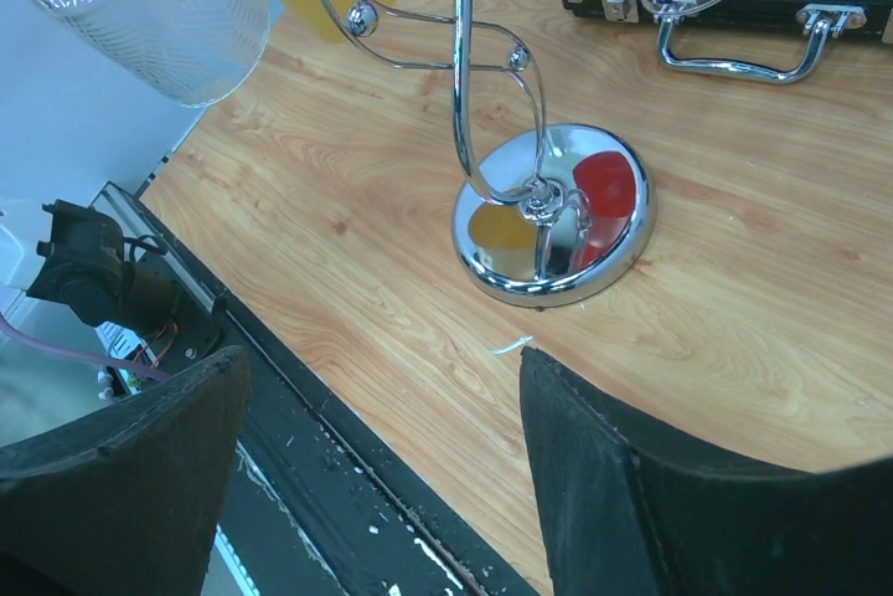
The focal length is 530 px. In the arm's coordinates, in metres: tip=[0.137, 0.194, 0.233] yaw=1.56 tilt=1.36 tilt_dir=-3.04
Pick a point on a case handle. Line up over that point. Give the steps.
Case handle: at (826, 27)
Going straight down, the gripper lands at: (560, 468)
Gap right in the picture ≈ 0.201 m
Gap up in the picture ≈ 0.241 m
Picture right, in the arm's axes = (cos(yaw), sin(yaw)) = (cos(1.56), sin(1.56)) = (0.011, 1.000)
Picture up, in the arm's axes = (-sin(yaw), cos(yaw)) = (-1.000, 0.011)
Move = gap right × picture right + gap up × picture up = 0.201 × (0.011, 1.000) + 0.241 × (-1.000, 0.011) = (-0.239, 0.204) m
New position = tip + move = (0.137, 0.194) + (-0.239, 0.204) = (-0.102, 0.398) m
Length of the move = √((-0.239)² + 0.204²) = 0.314 m
Lined up before the move (within 0.02 m)? 0.314 ≥ 0.02, so no
